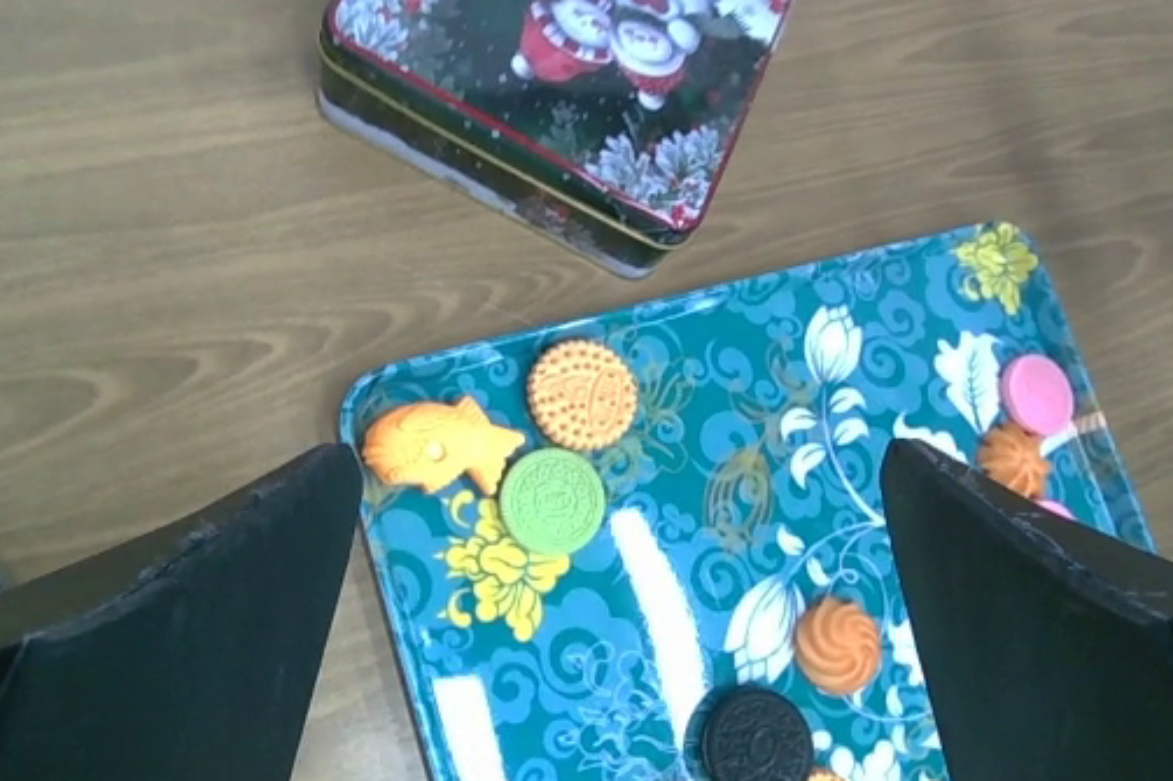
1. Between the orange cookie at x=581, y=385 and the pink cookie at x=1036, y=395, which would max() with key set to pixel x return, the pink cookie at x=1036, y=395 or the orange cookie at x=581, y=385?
the pink cookie
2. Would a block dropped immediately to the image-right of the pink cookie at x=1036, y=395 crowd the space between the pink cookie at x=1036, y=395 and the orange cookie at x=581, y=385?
no
